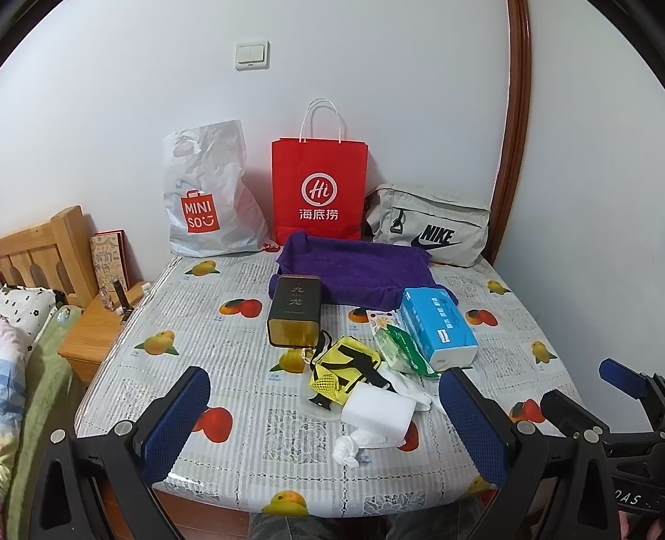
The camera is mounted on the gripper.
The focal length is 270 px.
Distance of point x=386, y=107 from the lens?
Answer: approx. 65.8 centimetres
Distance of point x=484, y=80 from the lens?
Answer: approx. 60.8 centimetres
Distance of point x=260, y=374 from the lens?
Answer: approx. 37.1 centimetres
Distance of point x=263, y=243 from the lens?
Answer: approx. 69.4 centimetres
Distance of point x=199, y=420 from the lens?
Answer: approx. 29.2 centimetres
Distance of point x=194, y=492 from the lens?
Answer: approx. 21.0 centimetres
